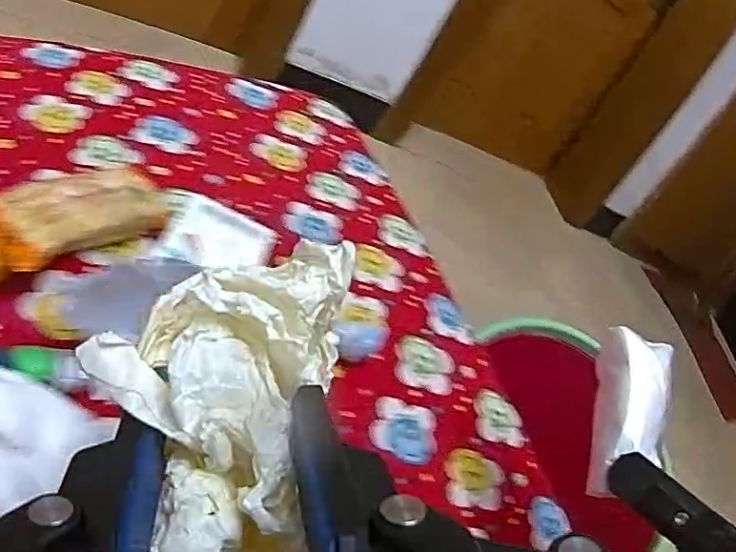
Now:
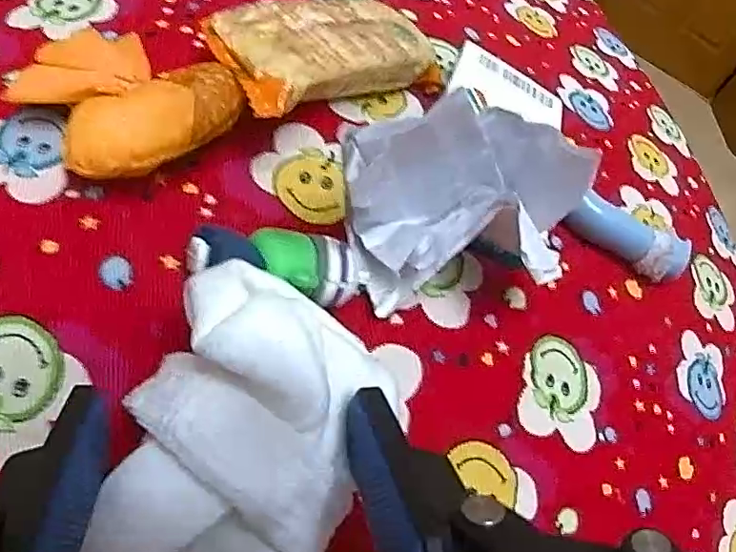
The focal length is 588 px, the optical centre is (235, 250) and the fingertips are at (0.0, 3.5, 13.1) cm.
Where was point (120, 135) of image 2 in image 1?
out of view
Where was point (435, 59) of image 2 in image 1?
[169, 210]
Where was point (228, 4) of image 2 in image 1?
[18, 177]
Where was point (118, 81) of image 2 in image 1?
out of view
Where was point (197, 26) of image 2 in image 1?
out of view
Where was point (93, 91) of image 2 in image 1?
out of view
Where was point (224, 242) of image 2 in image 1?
out of view
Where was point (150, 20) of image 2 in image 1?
out of view
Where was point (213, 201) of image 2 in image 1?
out of view
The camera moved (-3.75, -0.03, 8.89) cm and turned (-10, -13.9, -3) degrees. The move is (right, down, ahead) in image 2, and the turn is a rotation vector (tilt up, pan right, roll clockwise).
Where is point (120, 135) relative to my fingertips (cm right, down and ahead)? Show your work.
In image 1: out of view, so can't triangulate
Depth: about 14.8 cm
Right of the camera = (x - centre x) * depth / focal length = (120 - 235) * 14.8 / 588 = -2.9 cm
Down from the camera = (y - centre y) * depth / focal length = (135 - 250) * 14.8 / 588 = -2.9 cm
From the fingertips = (right, down, depth) - fingertips = (-2.9, -2.9, 14.8) - (0.0, 3.5, 13.1) = (-2.9, -6.4, 1.7) cm
Between the fingers? no
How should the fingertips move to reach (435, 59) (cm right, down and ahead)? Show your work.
In image 1: (169, 210)
Lens distortion: too large to triangulate
Depth: about 20.5 cm
Right of the camera: about 7.5 cm
Down from the camera: about -7.2 cm
From the fingertips = (right, down, depth) - fingertips = (7.5, -7.2, 20.5) - (0.0, 3.5, 13.1) = (7.5, -10.7, 7.4) cm
Between the fingers? no
